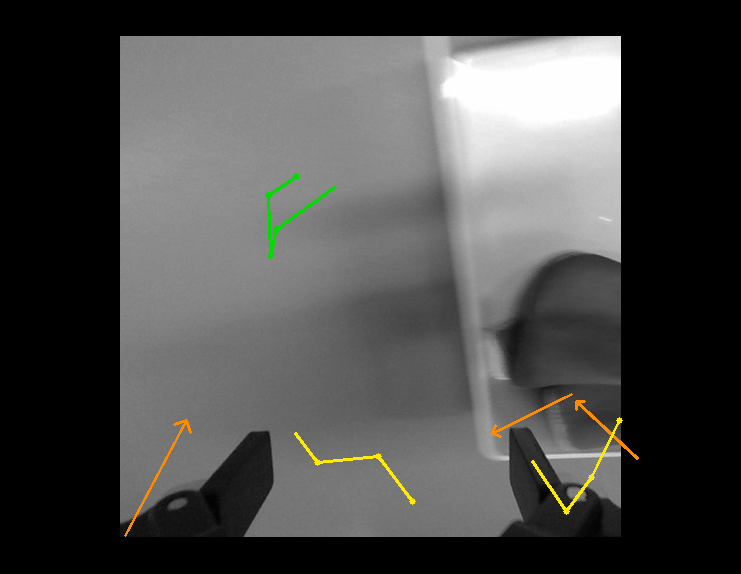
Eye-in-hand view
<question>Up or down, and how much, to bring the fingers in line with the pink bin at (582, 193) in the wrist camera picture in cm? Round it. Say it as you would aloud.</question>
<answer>twelve centimetres up</answer>
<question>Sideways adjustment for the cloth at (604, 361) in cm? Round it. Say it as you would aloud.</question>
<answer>fifteen centimetres right</answer>
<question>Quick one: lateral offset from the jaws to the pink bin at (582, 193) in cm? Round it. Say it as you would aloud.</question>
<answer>fifteen centimetres right</answer>
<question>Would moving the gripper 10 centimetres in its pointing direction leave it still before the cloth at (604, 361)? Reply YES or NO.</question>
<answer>YES</answer>
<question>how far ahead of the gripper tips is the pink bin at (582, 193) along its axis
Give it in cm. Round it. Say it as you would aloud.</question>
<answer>nineteen centimetres</answer>
